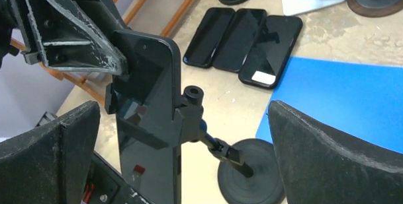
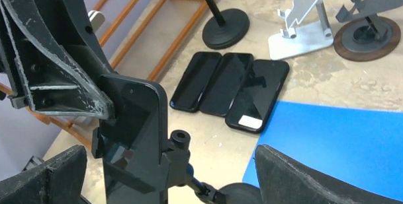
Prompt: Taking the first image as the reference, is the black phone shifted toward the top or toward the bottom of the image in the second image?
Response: toward the bottom

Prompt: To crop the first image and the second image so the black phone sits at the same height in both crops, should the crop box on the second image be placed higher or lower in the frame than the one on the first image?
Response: lower

